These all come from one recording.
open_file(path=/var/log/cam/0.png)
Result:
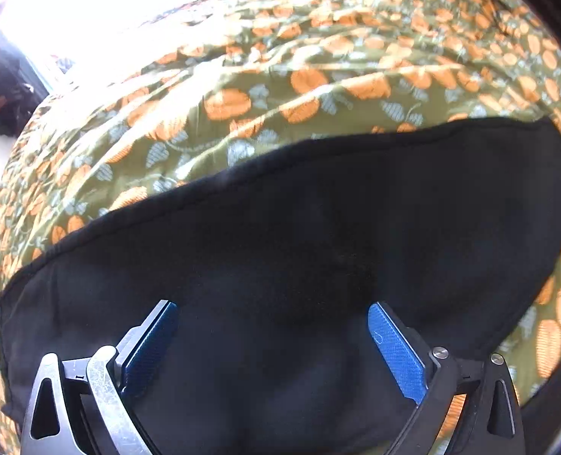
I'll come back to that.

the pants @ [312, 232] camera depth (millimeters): 135
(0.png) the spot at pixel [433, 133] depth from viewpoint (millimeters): 155
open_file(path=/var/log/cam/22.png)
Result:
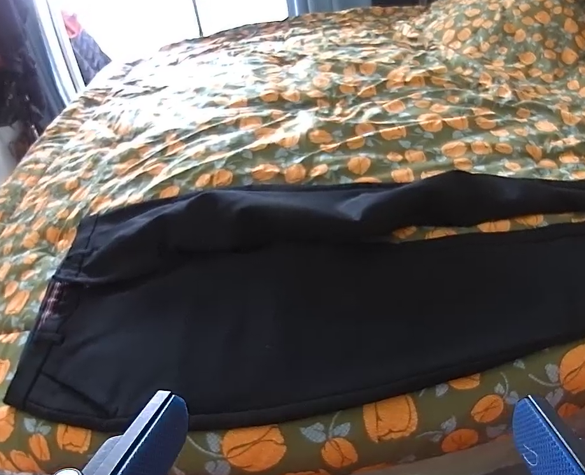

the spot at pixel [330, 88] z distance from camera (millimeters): 897
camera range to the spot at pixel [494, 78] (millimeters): 796
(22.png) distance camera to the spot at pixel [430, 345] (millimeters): 329
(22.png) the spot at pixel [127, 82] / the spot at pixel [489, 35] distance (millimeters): 1251
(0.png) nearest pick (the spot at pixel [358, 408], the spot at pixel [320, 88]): spot at pixel [358, 408]
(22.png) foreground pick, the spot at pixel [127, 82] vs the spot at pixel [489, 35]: spot at pixel [489, 35]
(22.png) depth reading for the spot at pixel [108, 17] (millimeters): 2673
